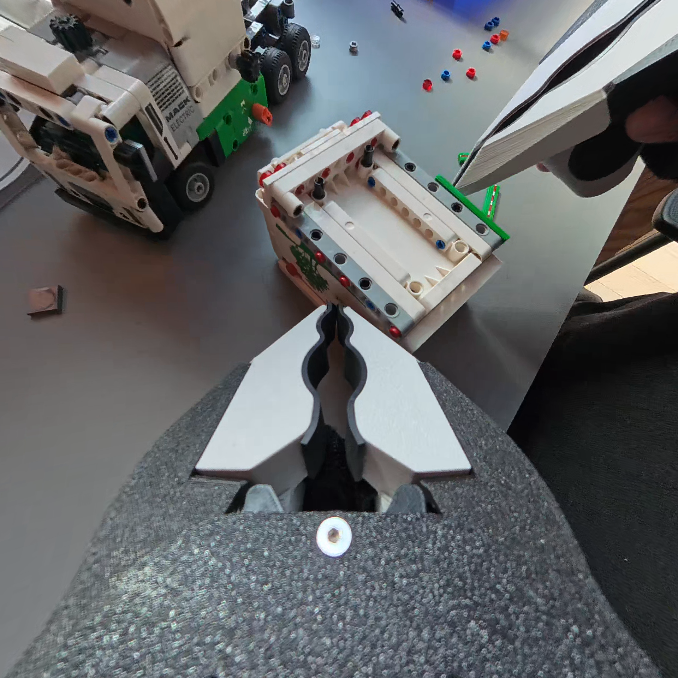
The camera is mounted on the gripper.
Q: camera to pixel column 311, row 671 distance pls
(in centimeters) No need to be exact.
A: 4 centimeters or so.
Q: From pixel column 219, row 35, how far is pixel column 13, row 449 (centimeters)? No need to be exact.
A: My estimate is 24 centimeters.
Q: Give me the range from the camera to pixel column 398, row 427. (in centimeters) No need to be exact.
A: About 7 centimeters from the camera.
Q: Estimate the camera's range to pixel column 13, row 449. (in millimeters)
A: Close to 144 millimeters.
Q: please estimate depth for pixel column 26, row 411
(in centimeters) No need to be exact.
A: Roughly 15 centimeters from the viewpoint.
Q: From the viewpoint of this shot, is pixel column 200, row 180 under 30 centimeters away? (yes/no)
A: Yes.
